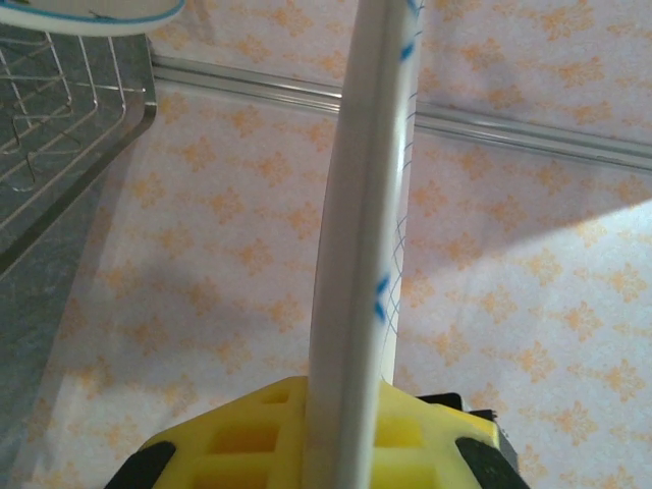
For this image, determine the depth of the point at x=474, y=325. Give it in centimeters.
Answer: 58.4 cm or so.
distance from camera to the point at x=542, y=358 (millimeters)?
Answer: It's roughly 574 mm from the lens.
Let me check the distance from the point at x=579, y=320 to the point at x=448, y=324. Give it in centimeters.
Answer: approx 19.3 cm
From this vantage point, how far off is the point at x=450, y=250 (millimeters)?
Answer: Approximately 605 mm.
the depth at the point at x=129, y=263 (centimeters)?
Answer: About 59.9 cm from the camera.
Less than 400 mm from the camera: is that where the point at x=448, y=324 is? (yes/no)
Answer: no
